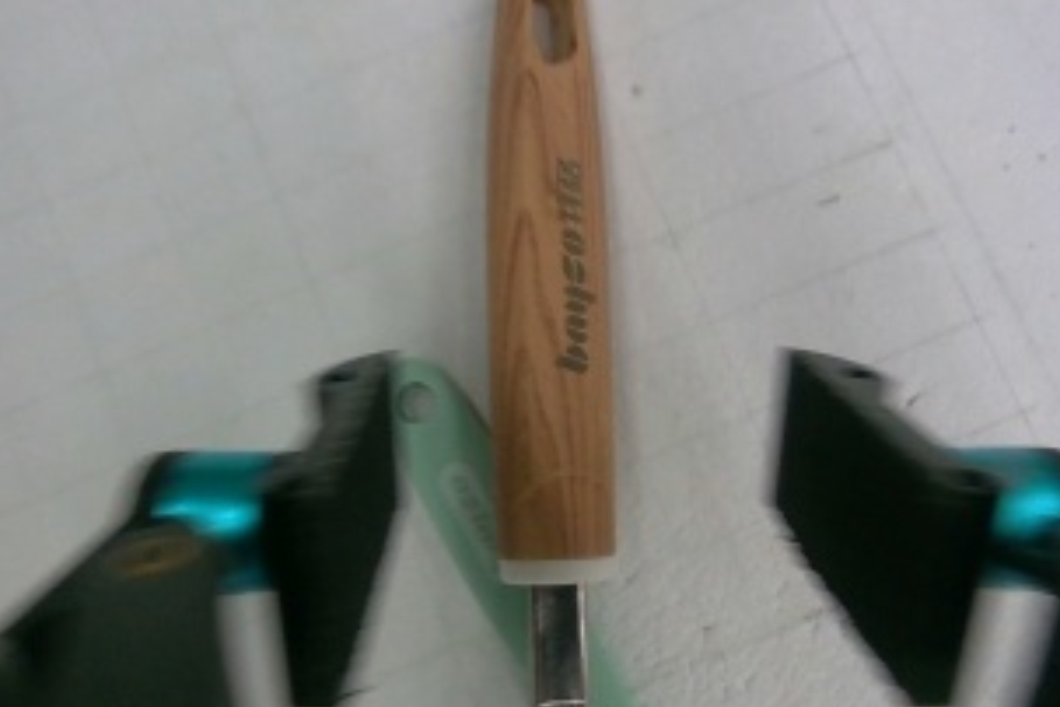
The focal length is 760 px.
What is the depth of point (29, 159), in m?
0.159
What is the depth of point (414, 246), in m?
0.151
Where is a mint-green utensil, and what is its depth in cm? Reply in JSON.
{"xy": [460, 488], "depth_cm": 13.9}
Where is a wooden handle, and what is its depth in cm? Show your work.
Pixel: (550, 313)
Opposite edges: (490, 383), (609, 379)
Span in pixels = √((609 − 490)² + (383 − 379)²) = 119 px
True span ≈ 2.0 cm
Distance from the camera = focal length × true span / span in pixels = 760 × 2.0 / 119 = 12.8 cm
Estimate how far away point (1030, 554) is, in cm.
6.6
